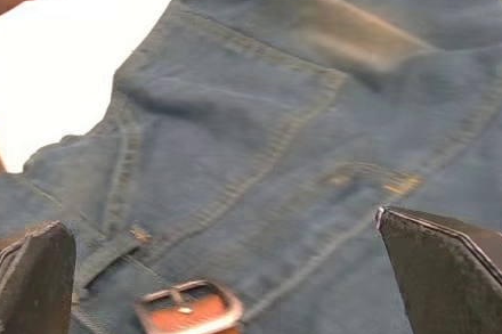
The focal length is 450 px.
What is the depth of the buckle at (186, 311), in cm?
20.4
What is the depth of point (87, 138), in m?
0.330
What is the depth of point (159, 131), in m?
0.320
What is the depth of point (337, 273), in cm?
21.3
